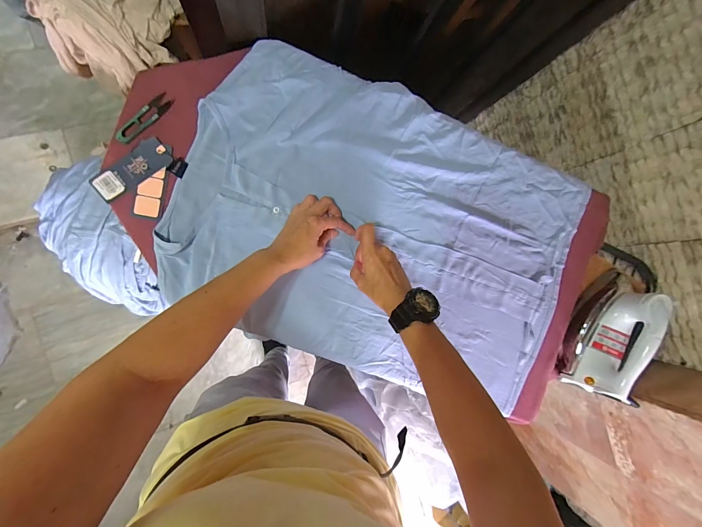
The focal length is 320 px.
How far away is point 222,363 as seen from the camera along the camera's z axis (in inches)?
50.28

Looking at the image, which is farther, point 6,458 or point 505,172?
point 505,172

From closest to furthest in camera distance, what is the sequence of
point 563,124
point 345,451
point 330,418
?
point 345,451 → point 330,418 → point 563,124

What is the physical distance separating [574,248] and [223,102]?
0.67 m

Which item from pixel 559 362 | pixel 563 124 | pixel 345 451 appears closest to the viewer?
pixel 345 451

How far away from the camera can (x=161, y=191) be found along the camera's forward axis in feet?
1.63

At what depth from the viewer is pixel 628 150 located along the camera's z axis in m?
0.64

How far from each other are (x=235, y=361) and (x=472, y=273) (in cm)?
106.6

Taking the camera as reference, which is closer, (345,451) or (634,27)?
(345,451)

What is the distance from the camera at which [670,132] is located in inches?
22.50

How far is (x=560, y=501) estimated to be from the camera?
1216mm

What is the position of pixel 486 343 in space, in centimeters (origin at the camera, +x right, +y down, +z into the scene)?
(25.0, 14.9, 58.6)

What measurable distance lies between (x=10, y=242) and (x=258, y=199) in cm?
125.6

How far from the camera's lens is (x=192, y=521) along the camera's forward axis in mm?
215

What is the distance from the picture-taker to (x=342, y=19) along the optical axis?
51.5cm

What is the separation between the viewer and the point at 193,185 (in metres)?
0.50

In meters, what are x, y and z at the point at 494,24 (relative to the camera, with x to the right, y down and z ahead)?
(0.281, -0.469, 0.622)

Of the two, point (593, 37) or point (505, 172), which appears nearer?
point (505, 172)

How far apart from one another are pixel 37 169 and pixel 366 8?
1.33 m

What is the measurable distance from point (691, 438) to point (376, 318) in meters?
0.56

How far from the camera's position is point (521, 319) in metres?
0.59

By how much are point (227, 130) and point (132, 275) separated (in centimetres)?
43.4

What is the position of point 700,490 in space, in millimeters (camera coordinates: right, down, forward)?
(591, 383, 534)
